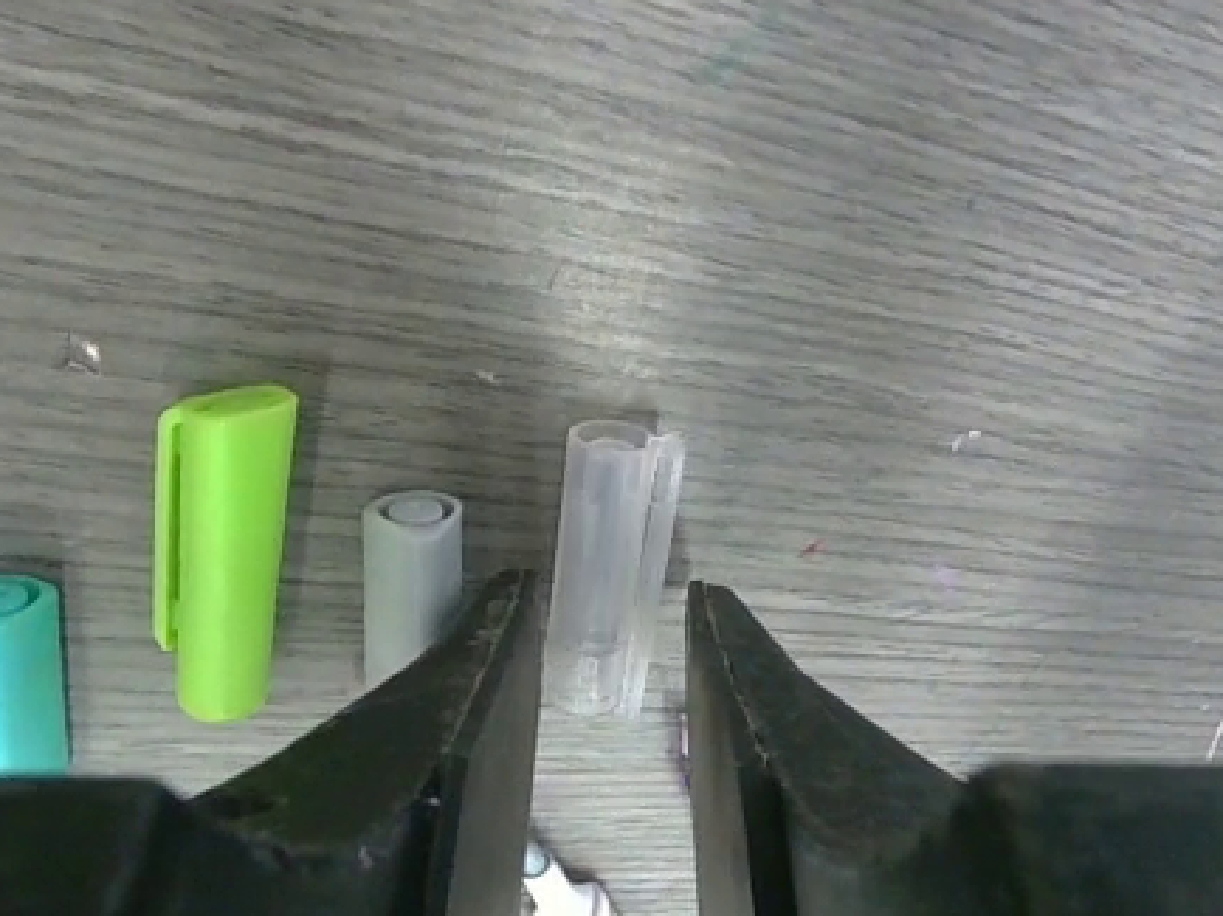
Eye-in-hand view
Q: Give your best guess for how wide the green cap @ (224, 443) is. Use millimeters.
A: 15 millimeters
